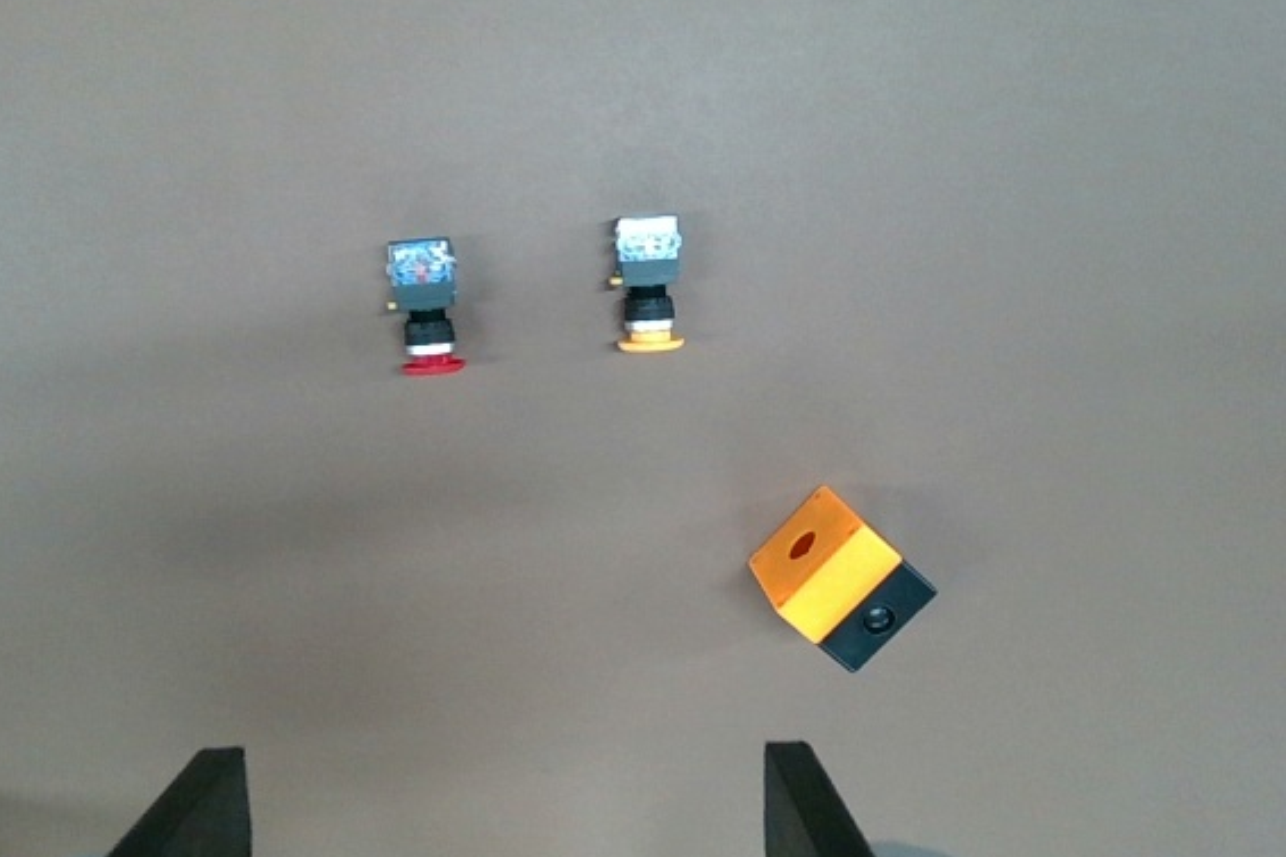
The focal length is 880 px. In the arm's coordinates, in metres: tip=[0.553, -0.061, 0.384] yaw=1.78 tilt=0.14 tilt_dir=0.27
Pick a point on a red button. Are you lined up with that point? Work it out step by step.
Red button: pixel (428, 308)
Spot straight below the gripper: (534, 377)
Error right in the image ≈ -0.059 m
Error up in the image ≈ 0.046 m
Image right, in the arm's axes = (cos(yaw), sin(yaw)) = (cos(1.78), sin(1.78)) = (-0.208, 0.978)
Image up, in the arm's axes = (-sin(yaw), cos(yaw)) = (-0.978, -0.208)
Move = error right × image right + error up × image up = -0.059 × (-0.208, 0.978) + 0.046 × (-0.978, -0.208) = (-0.033, -0.067) m
New position = tip + move = (0.553, -0.061) + (-0.033, -0.067) = (0.520, -0.128) m
Distance to move = √((-0.033)² + (-0.067)²) = 0.075 m
Lined up (within 0.02 m)? 0.075 ≥ 0.02, so no
